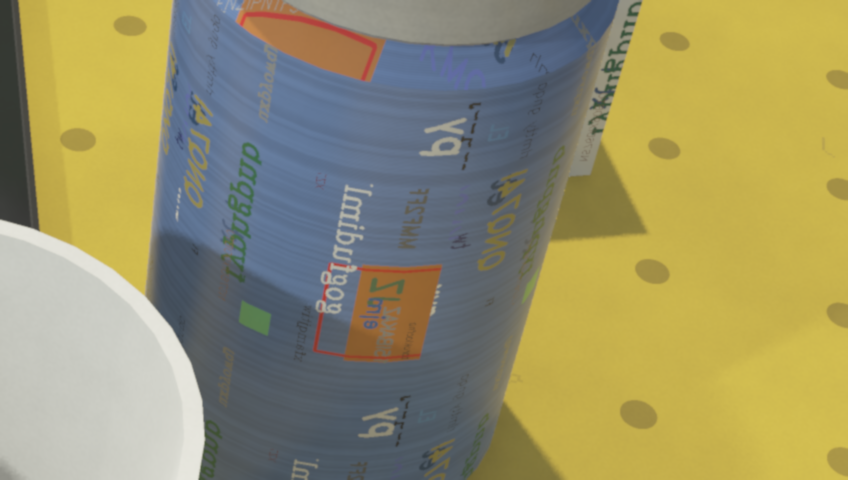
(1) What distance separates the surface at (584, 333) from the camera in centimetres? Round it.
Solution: 45
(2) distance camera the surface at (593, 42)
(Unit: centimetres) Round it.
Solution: 33
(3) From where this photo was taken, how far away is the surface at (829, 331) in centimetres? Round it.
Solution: 46
